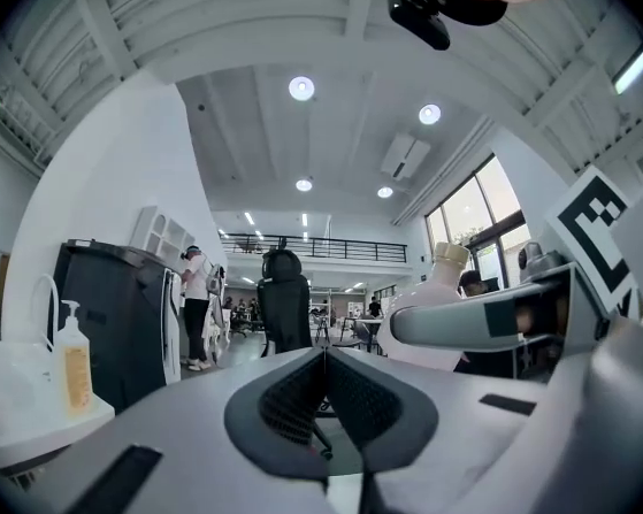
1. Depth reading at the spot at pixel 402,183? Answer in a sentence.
From the viewpoint of this photo, the spot at pixel 402,183 is 5.5 m away.
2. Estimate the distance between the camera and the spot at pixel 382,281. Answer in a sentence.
Looking through the camera, the spot at pixel 382,281 is about 6.5 m away.
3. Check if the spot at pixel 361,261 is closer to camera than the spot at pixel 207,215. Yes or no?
No.
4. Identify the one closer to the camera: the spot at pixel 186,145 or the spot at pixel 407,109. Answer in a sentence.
From the camera's viewpoint, the closer of the spot at pixel 186,145 and the spot at pixel 407,109 is the spot at pixel 186,145.
